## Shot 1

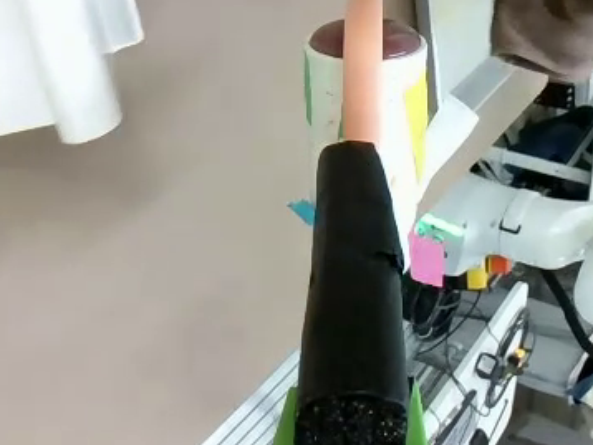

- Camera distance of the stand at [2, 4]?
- Around 20.8 cm
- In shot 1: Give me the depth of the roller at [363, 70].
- Around 16.9 cm
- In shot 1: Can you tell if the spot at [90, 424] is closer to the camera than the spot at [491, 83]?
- Yes
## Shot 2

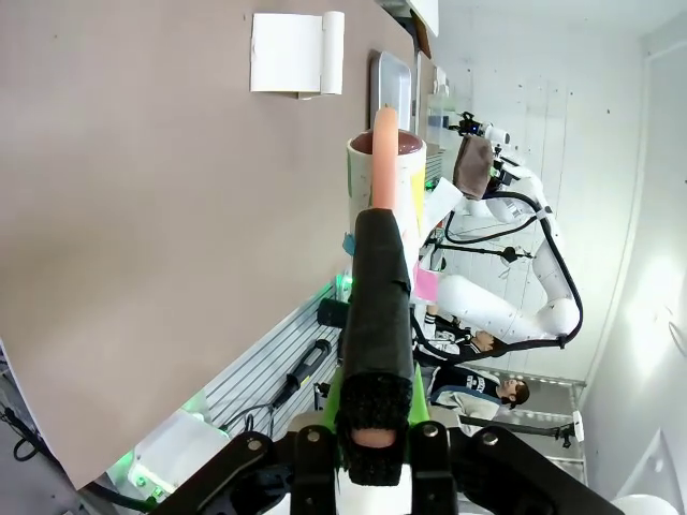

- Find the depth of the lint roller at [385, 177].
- Around 17.4 cm
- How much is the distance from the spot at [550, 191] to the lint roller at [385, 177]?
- Around 384.7 cm
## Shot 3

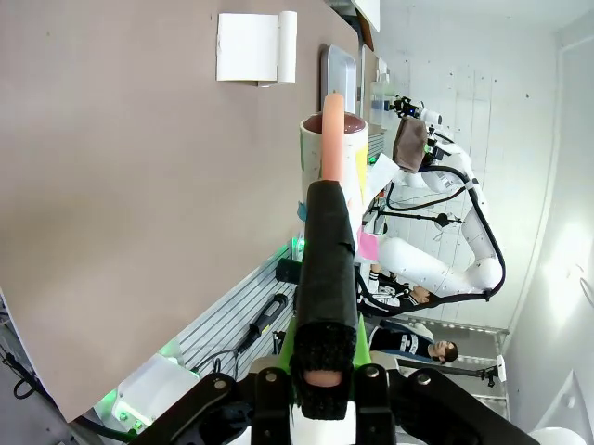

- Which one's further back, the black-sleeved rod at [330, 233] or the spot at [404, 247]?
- The spot at [404, 247]
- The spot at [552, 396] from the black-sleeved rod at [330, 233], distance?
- Around 329.8 cm
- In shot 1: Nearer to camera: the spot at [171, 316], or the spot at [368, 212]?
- The spot at [368, 212]
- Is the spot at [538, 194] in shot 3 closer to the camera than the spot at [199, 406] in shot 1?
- No
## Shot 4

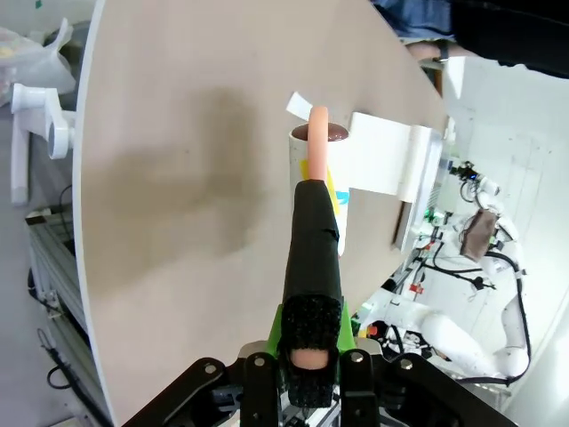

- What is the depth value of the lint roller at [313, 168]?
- Around 18.0 cm
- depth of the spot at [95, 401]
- Around 59.4 cm
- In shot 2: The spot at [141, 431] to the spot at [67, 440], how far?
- Around 9.7 cm
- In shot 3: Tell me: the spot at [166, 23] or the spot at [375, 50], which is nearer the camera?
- The spot at [166, 23]
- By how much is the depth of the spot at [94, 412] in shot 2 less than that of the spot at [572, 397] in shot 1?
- 198.9 cm
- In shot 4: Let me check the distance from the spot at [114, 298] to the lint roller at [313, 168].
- Around 15.7 cm
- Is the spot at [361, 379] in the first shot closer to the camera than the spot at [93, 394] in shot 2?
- Yes
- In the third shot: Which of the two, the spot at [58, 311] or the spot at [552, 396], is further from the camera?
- The spot at [552, 396]
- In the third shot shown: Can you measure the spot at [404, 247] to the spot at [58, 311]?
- Around 99.8 cm
